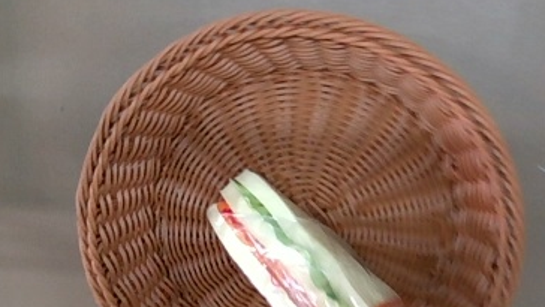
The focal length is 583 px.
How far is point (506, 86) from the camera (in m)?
0.41
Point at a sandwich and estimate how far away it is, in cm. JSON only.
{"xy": [304, 291], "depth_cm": 34.4}
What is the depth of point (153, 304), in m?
0.42
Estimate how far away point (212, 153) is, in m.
0.41
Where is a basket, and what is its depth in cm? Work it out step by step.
Pixel: (154, 150)
Endpoints: (78, 222), (521, 222)
Apparent size = 521 - 78 = 443 px
Real size ~ 29.2 cm
Distance = focal length * real size / apparent size = 583 * 29.2 / 443 = 38.4 cm
